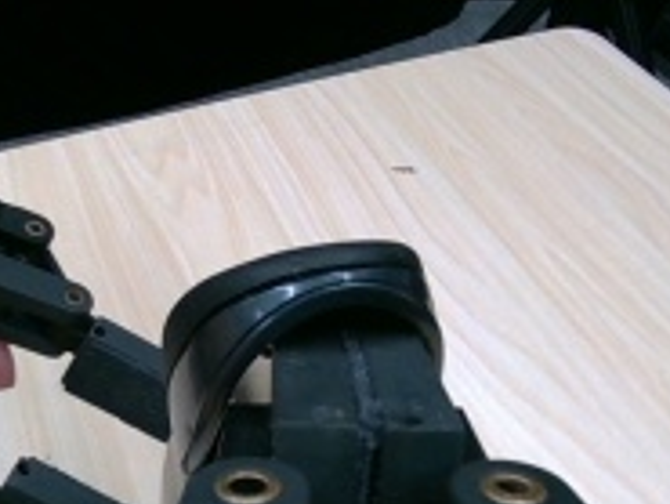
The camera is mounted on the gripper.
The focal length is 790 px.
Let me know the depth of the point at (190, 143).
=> 50.8 cm.
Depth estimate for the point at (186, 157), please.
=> 49.6 cm.
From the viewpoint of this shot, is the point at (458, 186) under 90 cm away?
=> Yep.
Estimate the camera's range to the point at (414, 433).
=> 7.8 cm.
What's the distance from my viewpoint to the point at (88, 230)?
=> 44.4 cm.
